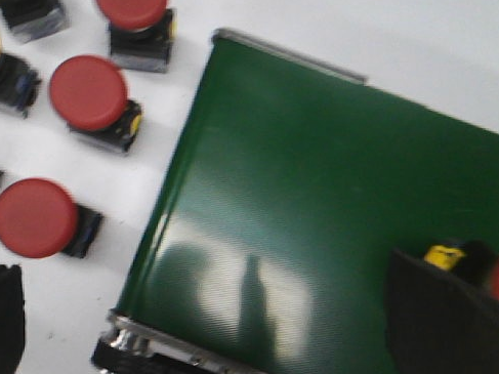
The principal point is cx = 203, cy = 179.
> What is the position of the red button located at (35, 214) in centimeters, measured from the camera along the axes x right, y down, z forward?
(-7.8, 1.6, 23.3)
